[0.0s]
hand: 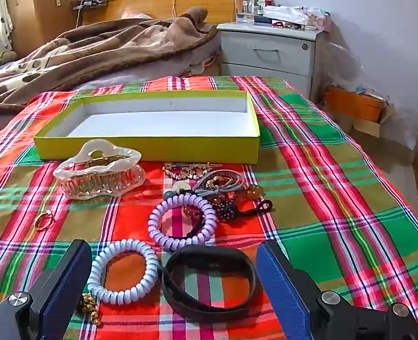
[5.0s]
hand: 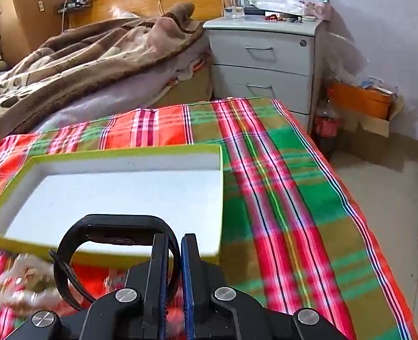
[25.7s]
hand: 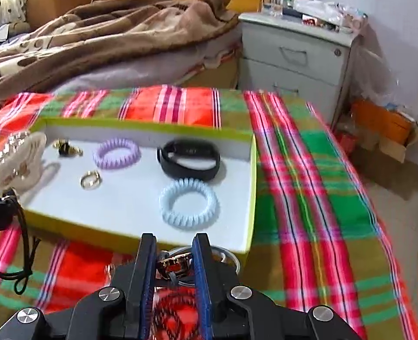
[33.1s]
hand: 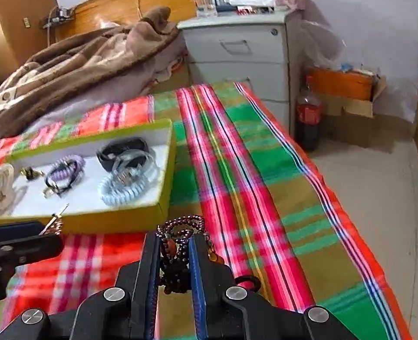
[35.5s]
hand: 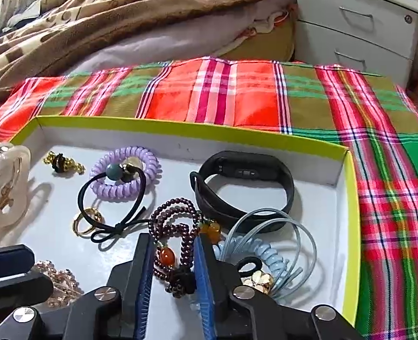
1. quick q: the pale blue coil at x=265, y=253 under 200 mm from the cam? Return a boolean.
true
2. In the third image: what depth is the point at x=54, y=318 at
63 mm
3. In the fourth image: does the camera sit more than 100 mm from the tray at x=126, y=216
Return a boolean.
true
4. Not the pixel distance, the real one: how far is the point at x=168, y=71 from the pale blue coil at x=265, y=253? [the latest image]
244 mm
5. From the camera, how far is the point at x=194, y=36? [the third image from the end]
778 mm
